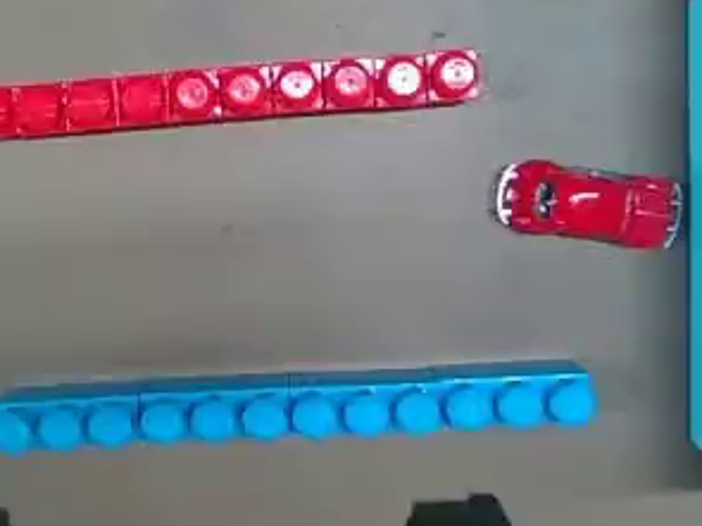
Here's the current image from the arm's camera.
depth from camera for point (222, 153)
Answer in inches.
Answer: 23.3 inches
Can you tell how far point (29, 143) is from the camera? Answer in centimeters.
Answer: 58.4 centimeters
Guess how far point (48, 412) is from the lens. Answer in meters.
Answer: 0.565 meters
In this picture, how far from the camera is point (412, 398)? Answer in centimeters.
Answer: 57.2 centimeters
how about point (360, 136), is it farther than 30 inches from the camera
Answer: no
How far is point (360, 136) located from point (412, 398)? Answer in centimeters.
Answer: 16.9 centimeters
